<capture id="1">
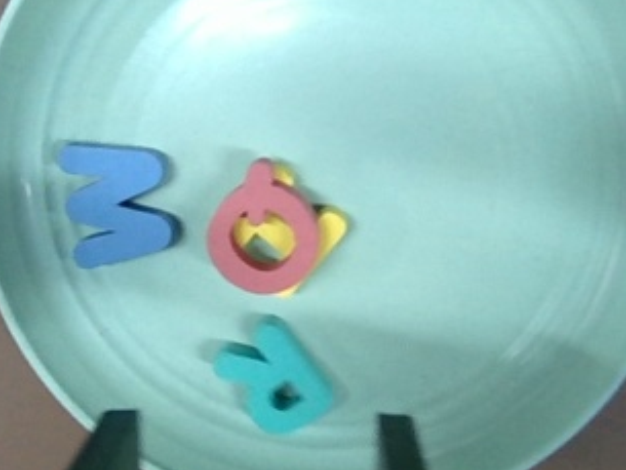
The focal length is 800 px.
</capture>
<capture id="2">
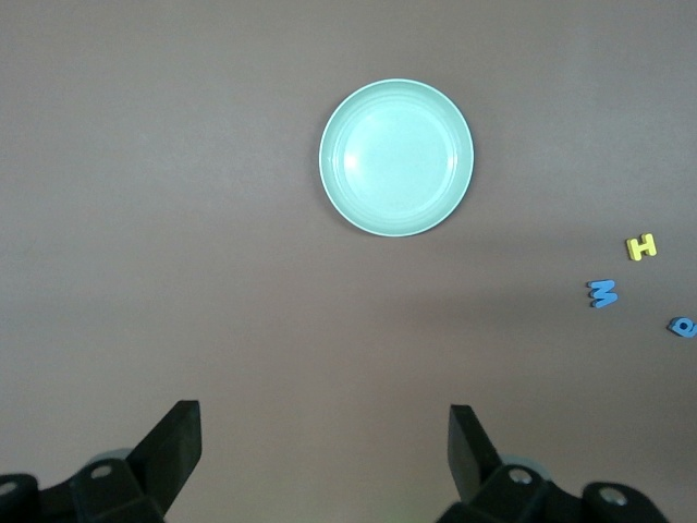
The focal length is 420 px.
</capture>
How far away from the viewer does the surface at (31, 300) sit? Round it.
62 cm
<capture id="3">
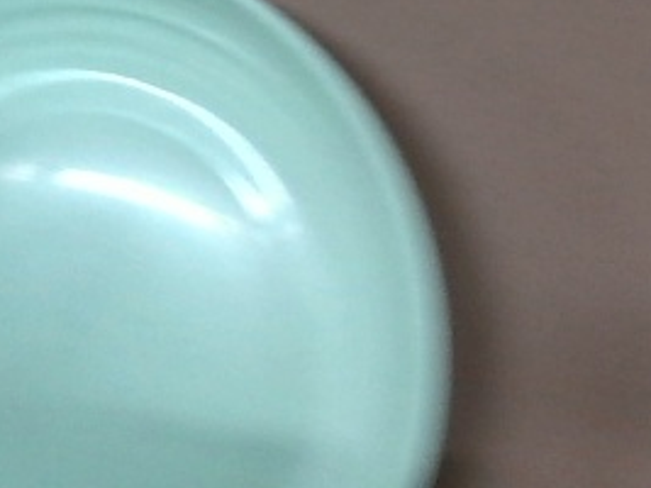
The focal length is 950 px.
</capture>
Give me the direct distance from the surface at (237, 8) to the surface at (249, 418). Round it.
10 cm
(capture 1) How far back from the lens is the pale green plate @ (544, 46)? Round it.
22 cm
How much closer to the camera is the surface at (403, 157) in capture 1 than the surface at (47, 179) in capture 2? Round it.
36 cm
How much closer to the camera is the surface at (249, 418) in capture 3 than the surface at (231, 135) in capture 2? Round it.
33 cm
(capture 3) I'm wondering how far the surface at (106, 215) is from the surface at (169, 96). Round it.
3 cm
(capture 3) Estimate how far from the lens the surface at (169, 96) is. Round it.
25 cm
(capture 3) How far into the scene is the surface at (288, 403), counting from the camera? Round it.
24 cm
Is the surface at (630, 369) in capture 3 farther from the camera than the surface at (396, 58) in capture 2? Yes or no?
No
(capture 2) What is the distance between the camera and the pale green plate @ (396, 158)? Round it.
57 cm
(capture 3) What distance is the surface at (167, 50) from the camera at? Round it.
24 cm
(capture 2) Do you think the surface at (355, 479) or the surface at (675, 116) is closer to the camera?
The surface at (675, 116)
